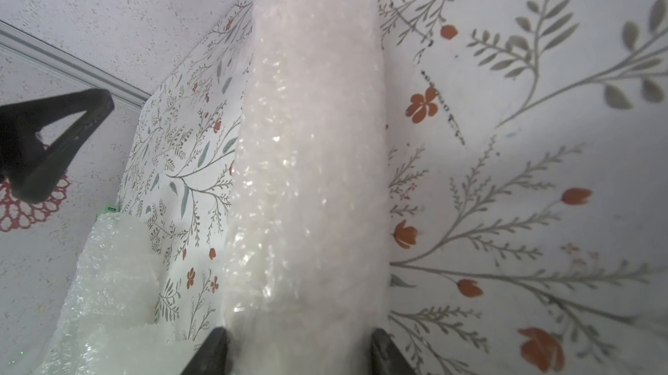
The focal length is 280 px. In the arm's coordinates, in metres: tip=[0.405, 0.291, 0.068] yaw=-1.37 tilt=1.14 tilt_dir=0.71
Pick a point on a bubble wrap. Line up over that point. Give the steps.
Bubble wrap: pixel (306, 278)
Where the gripper would land: (378, 344)
Offset right in the picture ≈ 0.009 m, ignoring height (the point only appears left of the landing spot because of the viewpoint)
Offset up in the picture ≈ 0.020 m
Picture right, in the arm's axes = (cos(yaw), sin(yaw)) = (cos(-1.37), sin(-1.37)) = (0.199, -0.980)
Picture up, in the arm's axes = (-sin(yaw), cos(yaw)) = (0.980, 0.199)
Move = offset right × picture right + offset up × picture up = 0.009 × (0.199, -0.980) + 0.020 × (0.980, 0.199) = (0.021, -0.005) m
New position = tip + move = (0.405, 0.291) + (0.021, -0.005) = (0.426, 0.286) m
Length of the move = √(0.021² + (-0.005)²) = 0.022 m
Lined up before the move (within 0.02 m)? 0.022 ≥ 0.02, so no
